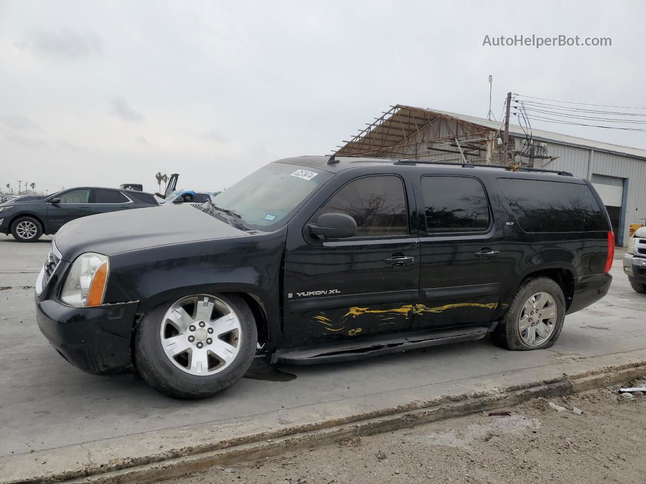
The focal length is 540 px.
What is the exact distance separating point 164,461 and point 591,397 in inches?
129

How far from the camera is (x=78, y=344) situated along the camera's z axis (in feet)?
10.3

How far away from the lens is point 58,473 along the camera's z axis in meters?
2.52

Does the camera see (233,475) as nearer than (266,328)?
Yes

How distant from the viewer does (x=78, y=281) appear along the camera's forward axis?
128 inches

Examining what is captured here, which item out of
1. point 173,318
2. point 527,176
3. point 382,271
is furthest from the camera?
point 527,176

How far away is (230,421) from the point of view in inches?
125

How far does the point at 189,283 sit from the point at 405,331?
185 centimetres

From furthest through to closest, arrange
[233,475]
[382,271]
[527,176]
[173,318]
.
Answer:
[527,176] → [382,271] → [173,318] → [233,475]

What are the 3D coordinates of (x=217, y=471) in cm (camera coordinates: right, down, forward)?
(-54, 118, 278)

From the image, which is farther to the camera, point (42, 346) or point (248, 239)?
point (42, 346)

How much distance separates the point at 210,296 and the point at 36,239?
12713 millimetres

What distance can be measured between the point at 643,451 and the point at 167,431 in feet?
9.32

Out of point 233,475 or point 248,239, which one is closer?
point 233,475

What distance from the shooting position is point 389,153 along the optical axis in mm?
32375

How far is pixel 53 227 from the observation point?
14305 mm

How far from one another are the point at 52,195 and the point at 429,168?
12840 millimetres

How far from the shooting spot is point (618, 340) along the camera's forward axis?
5785 millimetres

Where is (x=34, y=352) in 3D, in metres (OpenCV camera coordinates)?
(-2.26, 0.87, 4.23)

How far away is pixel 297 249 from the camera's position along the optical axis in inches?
147

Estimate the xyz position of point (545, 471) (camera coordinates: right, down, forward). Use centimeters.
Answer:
(122, 126, 296)

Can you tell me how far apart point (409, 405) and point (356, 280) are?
0.95m

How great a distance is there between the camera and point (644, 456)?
10.6 ft
